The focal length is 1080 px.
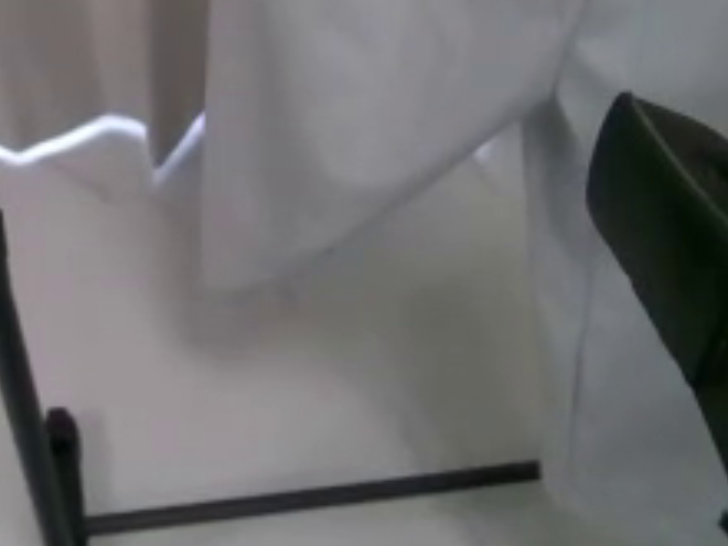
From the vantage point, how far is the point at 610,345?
760 millimetres

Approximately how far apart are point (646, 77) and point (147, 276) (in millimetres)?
827

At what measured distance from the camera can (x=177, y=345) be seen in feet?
4.05

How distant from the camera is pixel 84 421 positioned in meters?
1.15

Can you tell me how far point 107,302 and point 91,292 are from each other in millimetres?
27

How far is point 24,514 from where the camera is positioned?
3.522 ft

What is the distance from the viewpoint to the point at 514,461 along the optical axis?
3.887ft

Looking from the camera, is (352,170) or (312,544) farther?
(312,544)

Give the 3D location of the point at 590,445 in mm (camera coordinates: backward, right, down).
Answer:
(-831, 149, 118)

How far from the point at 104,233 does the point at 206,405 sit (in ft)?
0.94

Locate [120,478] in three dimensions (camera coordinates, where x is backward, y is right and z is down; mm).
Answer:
(-1117, -254, 215)

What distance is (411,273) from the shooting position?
1.34 meters

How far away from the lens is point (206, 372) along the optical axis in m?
1.22

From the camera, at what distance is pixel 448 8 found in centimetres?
65.2

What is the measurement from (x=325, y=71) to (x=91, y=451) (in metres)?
0.60

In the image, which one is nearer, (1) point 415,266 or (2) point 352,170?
(2) point 352,170

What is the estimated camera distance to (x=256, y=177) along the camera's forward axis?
792mm

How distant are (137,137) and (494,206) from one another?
467 millimetres

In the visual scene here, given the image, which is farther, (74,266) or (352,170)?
(74,266)

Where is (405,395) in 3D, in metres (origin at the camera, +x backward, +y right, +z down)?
(-1.229, 0.035, 0.131)

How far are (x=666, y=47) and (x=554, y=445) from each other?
0.37 metres
